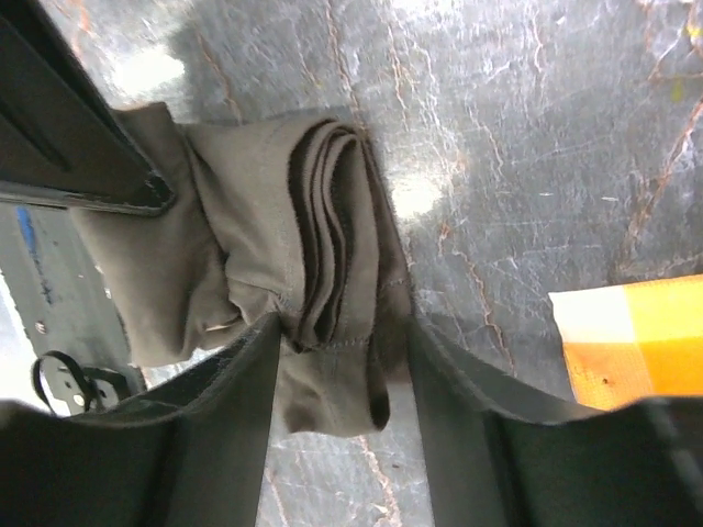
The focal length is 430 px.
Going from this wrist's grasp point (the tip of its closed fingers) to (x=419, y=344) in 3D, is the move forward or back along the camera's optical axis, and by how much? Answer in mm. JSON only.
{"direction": "back", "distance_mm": 28}

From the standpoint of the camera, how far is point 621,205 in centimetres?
11.2

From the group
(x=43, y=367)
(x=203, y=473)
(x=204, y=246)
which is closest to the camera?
(x=203, y=473)

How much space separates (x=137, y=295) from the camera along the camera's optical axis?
0.509 ft

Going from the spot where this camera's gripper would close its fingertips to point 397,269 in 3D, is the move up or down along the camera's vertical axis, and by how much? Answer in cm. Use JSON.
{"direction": "up", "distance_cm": 1.9}

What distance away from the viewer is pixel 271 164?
13.9 cm

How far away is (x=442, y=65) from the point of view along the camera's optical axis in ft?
0.398

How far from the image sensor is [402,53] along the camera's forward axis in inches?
4.93

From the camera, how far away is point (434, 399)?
0.331 ft

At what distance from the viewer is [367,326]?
5.68 inches

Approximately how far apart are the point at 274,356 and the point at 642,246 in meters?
0.106

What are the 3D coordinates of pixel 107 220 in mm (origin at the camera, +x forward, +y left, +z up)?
(149, 85, 16)

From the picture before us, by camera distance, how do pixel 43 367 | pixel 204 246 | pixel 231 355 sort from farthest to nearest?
pixel 43 367 > pixel 204 246 > pixel 231 355

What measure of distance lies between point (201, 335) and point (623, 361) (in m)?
0.141

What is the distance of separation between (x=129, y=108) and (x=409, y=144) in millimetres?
98

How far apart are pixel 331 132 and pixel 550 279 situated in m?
0.080

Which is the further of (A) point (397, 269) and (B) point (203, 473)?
(A) point (397, 269)

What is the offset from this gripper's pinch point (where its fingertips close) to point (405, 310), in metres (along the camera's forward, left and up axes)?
(0.003, -0.022, 0.005)

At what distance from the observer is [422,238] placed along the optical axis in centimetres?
14.1

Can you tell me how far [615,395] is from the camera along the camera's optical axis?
0.405 feet

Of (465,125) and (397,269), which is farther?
(397,269)

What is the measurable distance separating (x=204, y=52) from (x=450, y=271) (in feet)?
0.395

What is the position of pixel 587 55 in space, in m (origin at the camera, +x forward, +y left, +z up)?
(0.105, -0.058, 0.051)

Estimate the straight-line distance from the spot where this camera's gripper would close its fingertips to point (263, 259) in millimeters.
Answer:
37

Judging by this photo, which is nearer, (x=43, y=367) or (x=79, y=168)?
(x=79, y=168)

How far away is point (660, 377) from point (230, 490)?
0.112m

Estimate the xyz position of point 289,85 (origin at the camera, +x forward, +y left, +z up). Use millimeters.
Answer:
(146, 20, 61)
